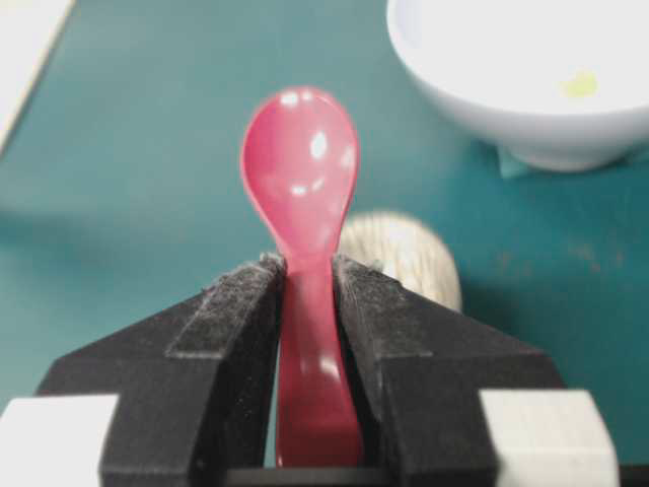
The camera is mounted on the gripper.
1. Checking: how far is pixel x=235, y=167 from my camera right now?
0.341 m
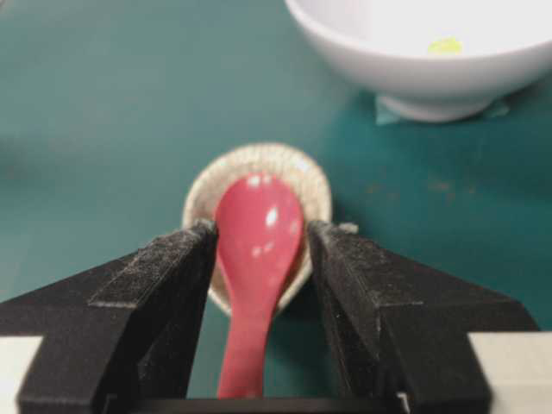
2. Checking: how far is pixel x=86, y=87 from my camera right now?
0.356 m
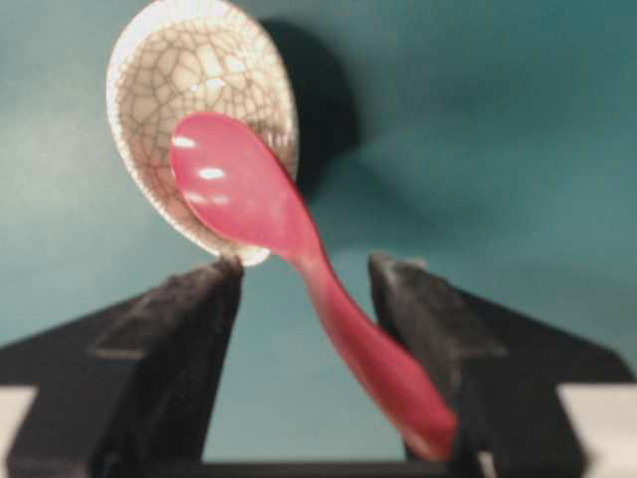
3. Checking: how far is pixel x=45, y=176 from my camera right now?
0.249 m
